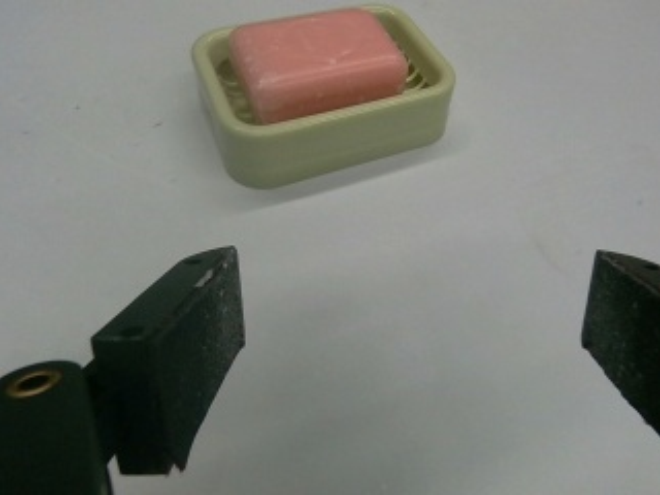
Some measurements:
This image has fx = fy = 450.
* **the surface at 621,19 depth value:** 0.32 m
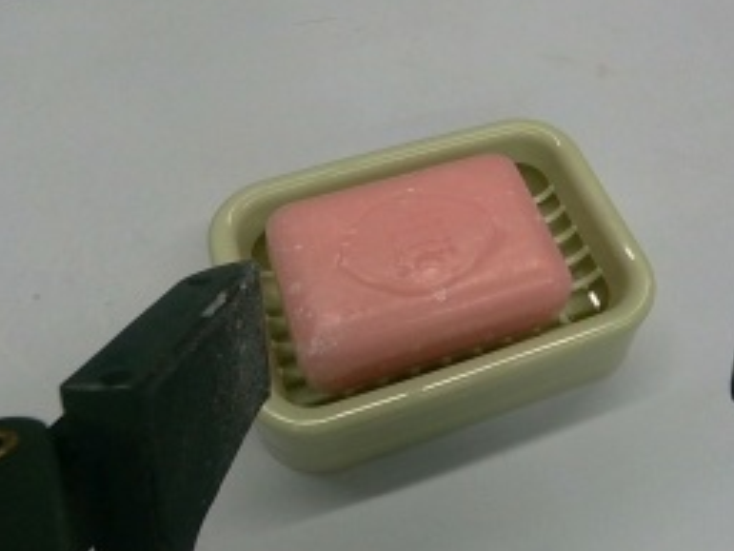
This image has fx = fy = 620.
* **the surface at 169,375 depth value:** 0.07 m
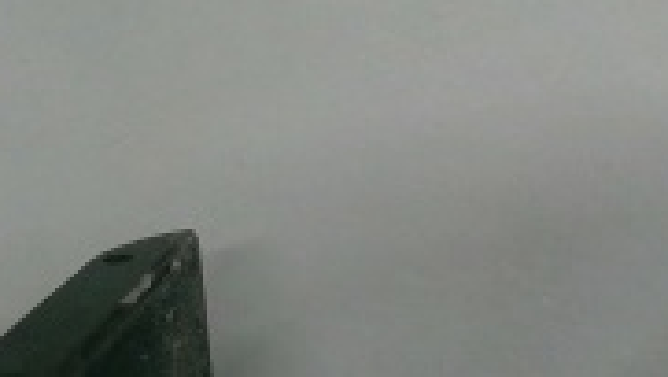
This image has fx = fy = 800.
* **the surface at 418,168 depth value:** 0.12 m
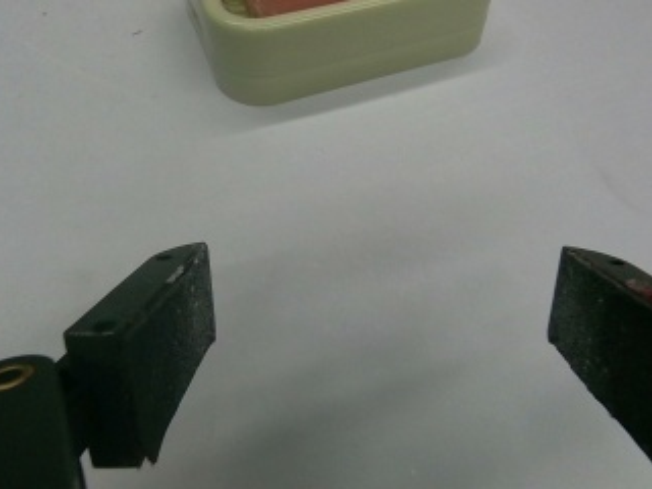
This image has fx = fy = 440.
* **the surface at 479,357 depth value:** 0.13 m
